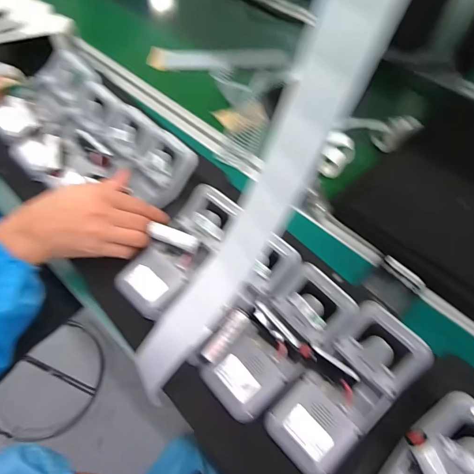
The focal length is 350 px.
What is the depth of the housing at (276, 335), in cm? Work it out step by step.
Endpoints: (214, 396), (331, 280)
Real size ≈ 17.4 cm
Size in pixels = √((331 − 214)² + (396 − 280)²) = 165 px
Depth = focal length × real size / size in pixels = 350 × 17.4 / 165 = 36.9 cm
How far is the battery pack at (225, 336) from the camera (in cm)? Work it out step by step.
Endpoints: (244, 311), (205, 362)
Real size ≈ 6.8 cm
Size in pixels = √((244 − 205)² + (362 − 311)²) = 64 px
Depth = focal length × real size / size in pixels = 350 × 6.8 / 64 = 37.2 cm
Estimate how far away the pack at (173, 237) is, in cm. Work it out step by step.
Endpoints: (147, 227), (198, 247)
Real size ≈ 6.6 cm
Size in pixels = √((198 − 147)² + (247 − 227)²) = 55 px
Depth = focal length × real size / size in pixels = 350 × 6.6 / 55 = 42.0 cm
